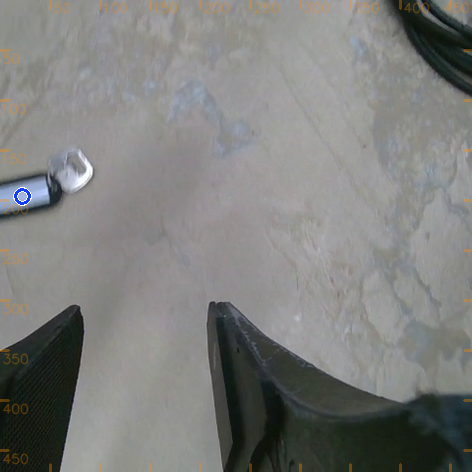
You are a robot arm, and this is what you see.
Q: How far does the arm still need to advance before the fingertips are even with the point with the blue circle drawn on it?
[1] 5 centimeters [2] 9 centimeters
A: [2]
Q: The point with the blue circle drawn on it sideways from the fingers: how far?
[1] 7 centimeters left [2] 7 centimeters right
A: [1]
